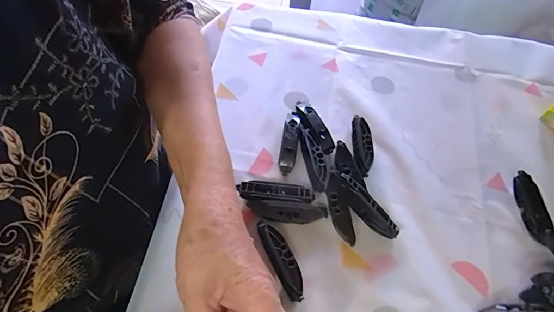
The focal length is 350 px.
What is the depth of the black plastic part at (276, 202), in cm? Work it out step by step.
Edges: (241, 197), (324, 206)
True span ≈ 8.8 cm
Span in the image = √((324 − 241)² + (206 − 197)²) = 83 px
Depth = focal length × true span ÷ span in the image = 350 × 8.8 ÷ 83 = 37.1 cm
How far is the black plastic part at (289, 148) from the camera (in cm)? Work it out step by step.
Edges: (294, 113), (284, 176)
True span ≈ 7.5 cm
Span in the image = √((294 − 284)² + (176 − 113)²) = 64 px
Depth = focal length × true span ÷ span in the image = 350 × 7.5 ÷ 64 = 41.0 cm
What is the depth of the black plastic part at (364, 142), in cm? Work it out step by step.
Edges: (358, 115), (364, 177)
True span ≈ 7.4 cm
Span in the image = √((364 − 358)² + (177 − 115)²) = 62 px
Depth = focal length × true span ÷ span in the image = 350 × 7.4 ÷ 62 = 41.8 cm
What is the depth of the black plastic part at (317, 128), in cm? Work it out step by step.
Edges: (298, 101), (332, 152)
True span ≈ 7.4 cm
Span in the image = √((332 − 298)² + (152 − 101)²) = 61 px
Depth = focal length × true span ÷ span in the image = 350 × 7.4 ÷ 61 = 42.5 cm
